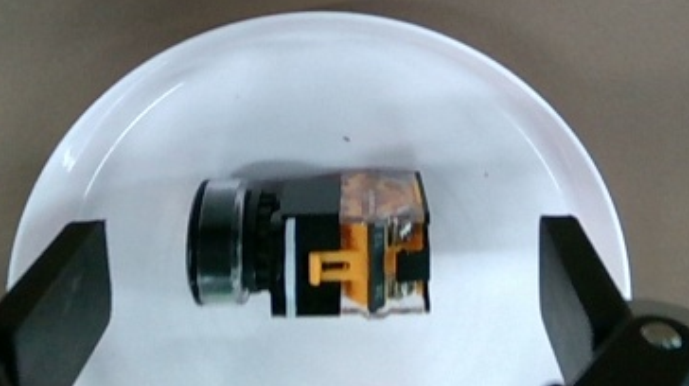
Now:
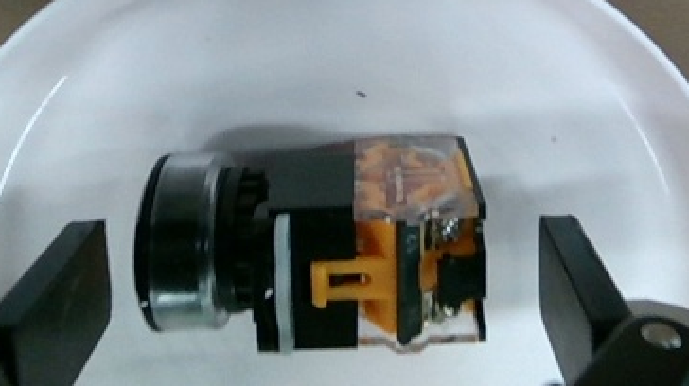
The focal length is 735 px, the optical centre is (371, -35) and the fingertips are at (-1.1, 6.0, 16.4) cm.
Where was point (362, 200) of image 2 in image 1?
[346, 211]
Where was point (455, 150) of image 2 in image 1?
[412, 180]
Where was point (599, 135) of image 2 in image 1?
[518, 173]
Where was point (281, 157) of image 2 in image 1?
[288, 183]
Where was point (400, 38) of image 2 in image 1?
[376, 100]
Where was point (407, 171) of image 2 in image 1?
[378, 193]
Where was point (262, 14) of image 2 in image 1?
[277, 80]
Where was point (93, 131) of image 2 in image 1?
[153, 162]
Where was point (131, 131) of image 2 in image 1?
[182, 162]
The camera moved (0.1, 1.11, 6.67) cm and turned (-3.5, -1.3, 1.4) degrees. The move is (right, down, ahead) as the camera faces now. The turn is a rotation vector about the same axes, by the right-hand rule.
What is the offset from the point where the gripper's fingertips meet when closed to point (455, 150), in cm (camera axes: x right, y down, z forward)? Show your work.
Same point in image 1: (412, 180)
Lens distortion: small
Corrected for the turn = (412, 180) rotated by (3.5, 1.3, -1.4) degrees = (433, 131)
Disparity in x = 433 - 455 = -22 px
Pixels from centre = 433 - 371 = 62 px
Depth = (focal length * move right - pixels from centre * move ahead) / disparity = (735 * 0.1 - 62 * 6.67) / (-22) = (73.5 - 413.54) / (-22) = -340.04 / (-22) = 15.5 cm
Right of the camera = (x - centre x) * depth / focal length = (455 - 371) * 15.5 / 735 = 1.8 cm
Down from the camera = (y - centre y) * depth / focal length = (150 - (-35)) * 15.5 / 735 = 3.9 cm
Offset = (right, down, depth) - fingertips = (1.8, 3.9, 15.5) - (-1.1, 6.0, 16.4) = (2.9, -2.1, -0.9) cm
Between the fingers? no
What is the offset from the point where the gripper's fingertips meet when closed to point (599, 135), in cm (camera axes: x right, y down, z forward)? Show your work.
Same point in image 1: (518, 173)
Lens distortion: small
Corrected for the turn = (518, 173) rotated by (3.5, 1.3, -1.4) degrees = (538, 122)
Disparity in x = 538 - 599 = -61 px
Pixels from centre = 538 - 371 = 167 px
Depth = (focal length * move right - pixels from centre * move ahead) / disparity = (735 * 0.1 - 167 * 6.67) / (-61) = (73.5 - 1113.89) / (-61) = -1040.39 / (-61) = 17.1 cm
Right of the camera = (x - centre x) * depth / focal length = (599 - 371) * 17.1 / 735 = 5.3 cm
Down from the camera = (y - centre y) * depth / focal length = (135 - (-35)) * 17.1 / 735 = 4.0 cm
Offset = (right, down, depth) - fingertips = (5.3, 4.0, 17.1) - (-1.1, 6.0, 16.4) = (6.4, -2.0, 0.7) cm
Between the fingers? no
